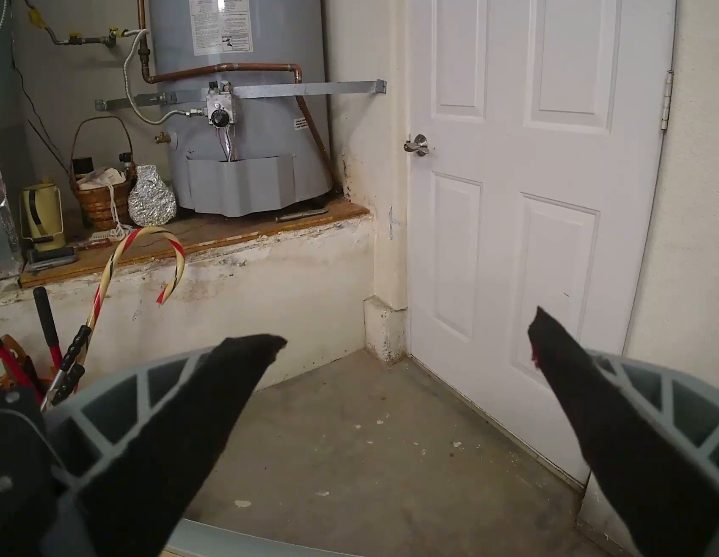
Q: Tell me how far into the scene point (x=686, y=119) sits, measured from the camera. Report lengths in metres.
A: 0.581 metres
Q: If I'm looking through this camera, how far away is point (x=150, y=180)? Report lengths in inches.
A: 55.8 inches
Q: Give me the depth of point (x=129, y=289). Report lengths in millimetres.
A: 1167 millimetres
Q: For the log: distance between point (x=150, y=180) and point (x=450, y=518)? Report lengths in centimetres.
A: 142.0 centimetres
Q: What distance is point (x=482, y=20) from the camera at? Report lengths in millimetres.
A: 929 millimetres
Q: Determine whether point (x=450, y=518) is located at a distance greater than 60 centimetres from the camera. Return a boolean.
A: true
